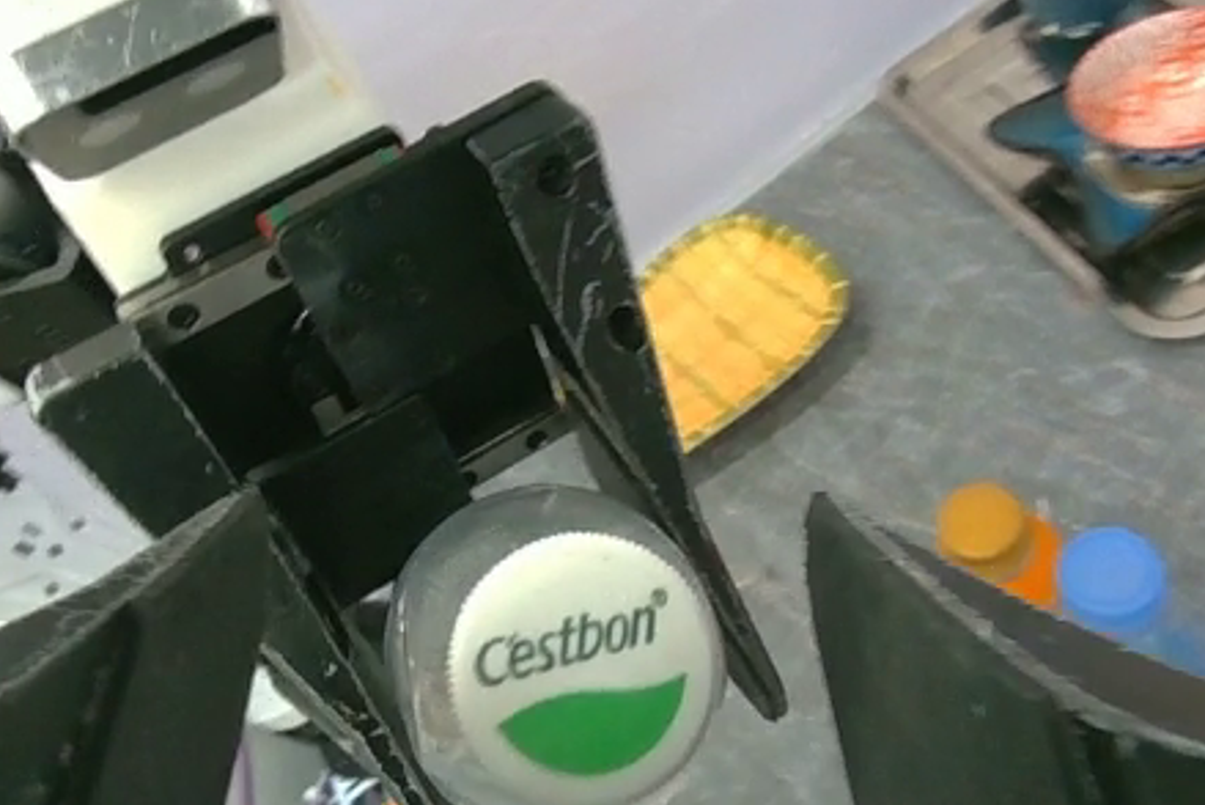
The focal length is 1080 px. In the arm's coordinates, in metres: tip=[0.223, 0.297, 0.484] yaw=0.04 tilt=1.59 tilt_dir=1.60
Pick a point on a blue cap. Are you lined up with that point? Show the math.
Blue cap: at (1110, 567)
Going straight down, the gripper lands at: (538, 520)
Gap right in the picture ≈ 0.082 m
Gap up in the picture ≈ 0.100 m (measured in the arm's xy plane; from this camera angle, the point appears below the landing spot)
Picture right, in the arm's axes = (cos(yaw), sin(yaw)) = (cos(0.04), sin(0.04)) = (0.999, 0.040)
Picture up, in the arm's axes = (-sin(yaw), cos(yaw)) = (-0.040, 0.999)
Move = gap right * picture right + gap up * picture up = 0.082 * (0.999, 0.040) + 0.100 * (-0.040, 0.999) = (0.078, 0.103) m
Goal = tip + move = (0.223, 0.297) + (0.078, 0.103) = (0.301, 0.400) m
Length of the move = sqrt(0.078^2 + 0.103^2) = 0.129 m
Lined up (within 0.02 m)? 0.129 >= 0.02, so no
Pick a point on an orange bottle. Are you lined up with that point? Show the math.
Orange bottle: at (986, 531)
Going straight down, the gripper lands at: (538, 520)
Gap right in the picture ≈ 0.045 m
Gap up in the picture ≈ 0.183 m
Picture right, in the arm's axes = (cos(yaw), sin(yaw)) = (cos(0.04), sin(0.04)) = (0.999, 0.040)
Picture up, in the arm's axes = (-sin(yaw), cos(yaw)) = (-0.040, 0.999)
Move = gap right * picture right + gap up * picture up = 0.045 * (0.999, 0.040) + 0.183 * (-0.040, 0.999) = (0.038, 0.185) m
Goal = tip + move = (0.223, 0.297) + (0.038, 0.185) = (0.261, 0.482) m
Length of the move = sqrt(0.038^2 + 0.185^2) = 0.189 m
Lined up (within 0.02 m)? 0.189 >= 0.02, so no
